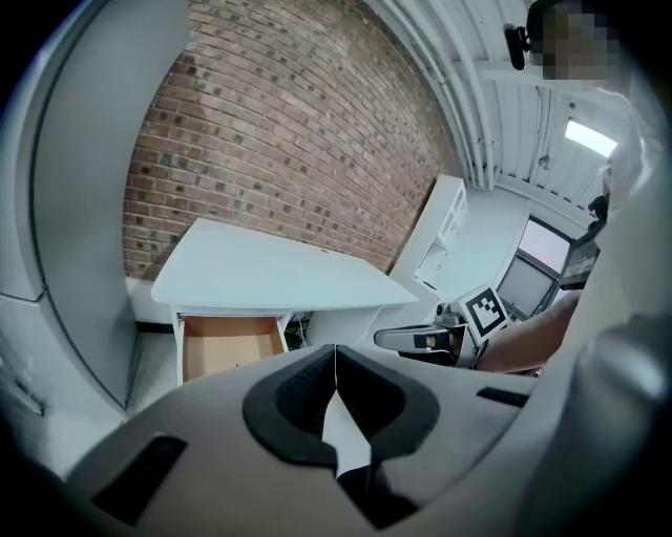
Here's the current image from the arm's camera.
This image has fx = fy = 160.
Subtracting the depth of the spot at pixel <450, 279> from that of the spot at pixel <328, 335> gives -1.05 metres.
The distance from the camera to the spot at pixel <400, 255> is 1.70 metres.
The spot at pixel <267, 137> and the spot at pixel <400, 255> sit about 1.60 metres from each other.
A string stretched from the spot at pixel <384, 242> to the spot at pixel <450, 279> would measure 1.50 metres.
